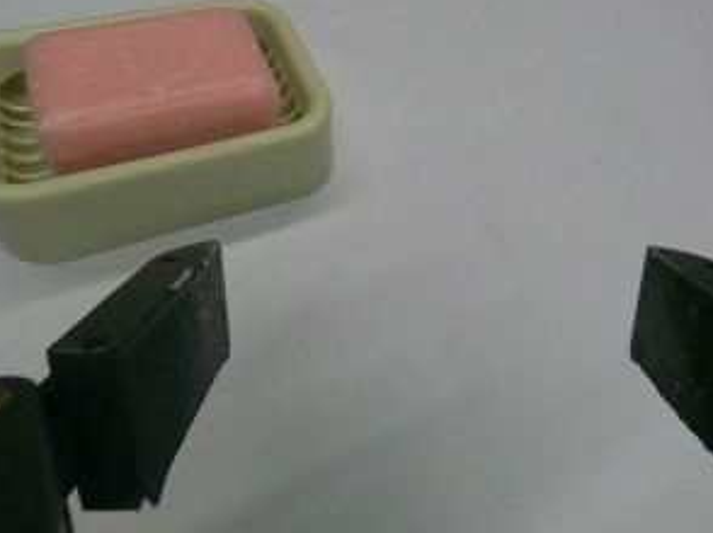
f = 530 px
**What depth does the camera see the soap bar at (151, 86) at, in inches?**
6.7 inches.

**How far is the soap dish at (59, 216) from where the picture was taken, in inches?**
6.5 inches.

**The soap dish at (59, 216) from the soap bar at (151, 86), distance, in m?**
0.051 meters.

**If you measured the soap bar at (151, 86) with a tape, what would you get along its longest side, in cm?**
7.4 centimeters.

